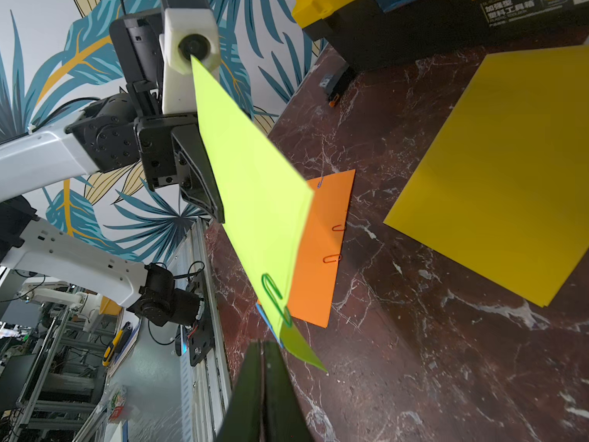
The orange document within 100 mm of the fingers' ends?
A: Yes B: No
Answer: B: No
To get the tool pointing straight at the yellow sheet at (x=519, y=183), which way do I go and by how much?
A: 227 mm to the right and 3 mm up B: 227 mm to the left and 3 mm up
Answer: A: 227 mm to the right and 3 mm up
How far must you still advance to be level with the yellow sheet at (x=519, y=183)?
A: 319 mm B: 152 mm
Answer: B: 152 mm
